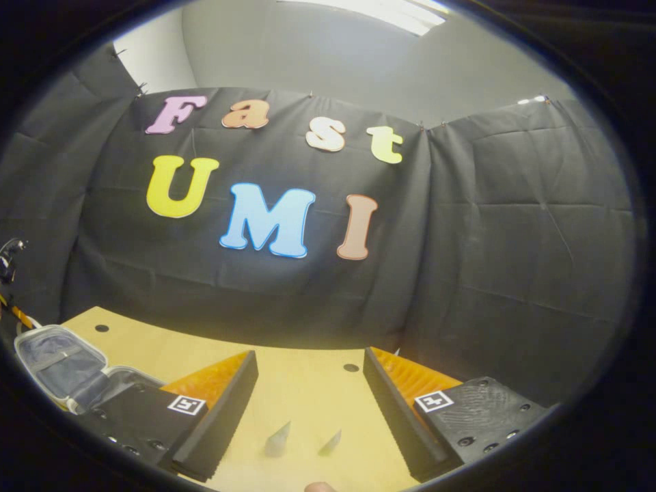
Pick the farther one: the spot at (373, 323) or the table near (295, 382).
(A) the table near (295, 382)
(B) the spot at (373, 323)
B

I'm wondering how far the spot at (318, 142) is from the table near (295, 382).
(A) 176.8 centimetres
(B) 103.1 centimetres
B

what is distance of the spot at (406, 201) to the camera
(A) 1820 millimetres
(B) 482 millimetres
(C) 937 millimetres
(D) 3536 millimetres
C

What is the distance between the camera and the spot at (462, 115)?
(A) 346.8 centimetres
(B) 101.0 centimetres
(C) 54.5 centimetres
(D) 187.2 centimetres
B

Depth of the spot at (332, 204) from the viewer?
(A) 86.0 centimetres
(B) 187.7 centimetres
A

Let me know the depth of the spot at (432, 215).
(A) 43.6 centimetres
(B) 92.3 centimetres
B

